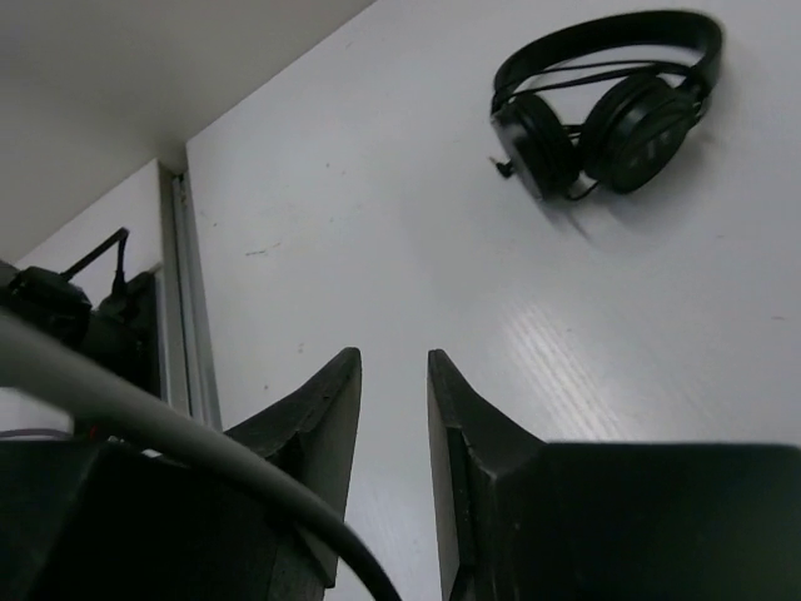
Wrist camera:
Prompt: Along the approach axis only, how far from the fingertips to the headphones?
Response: around 0.163 metres

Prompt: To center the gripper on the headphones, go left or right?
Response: right

